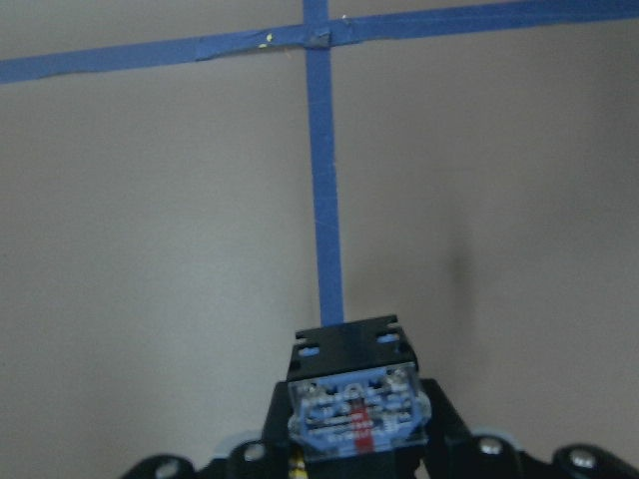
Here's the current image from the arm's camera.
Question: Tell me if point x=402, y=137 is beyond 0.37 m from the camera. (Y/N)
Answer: N

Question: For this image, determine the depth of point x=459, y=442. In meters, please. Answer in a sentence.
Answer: That's 0.11 m.

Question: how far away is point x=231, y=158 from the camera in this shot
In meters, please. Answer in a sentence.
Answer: It's roughly 0.19 m from the lens.

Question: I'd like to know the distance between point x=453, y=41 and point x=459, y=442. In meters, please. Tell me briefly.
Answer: Straight line: 0.14 m.

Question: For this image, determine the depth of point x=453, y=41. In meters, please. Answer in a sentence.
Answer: The depth is 0.18 m.

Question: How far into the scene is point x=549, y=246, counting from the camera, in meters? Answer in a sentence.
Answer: The camera is 0.18 m from point x=549, y=246.

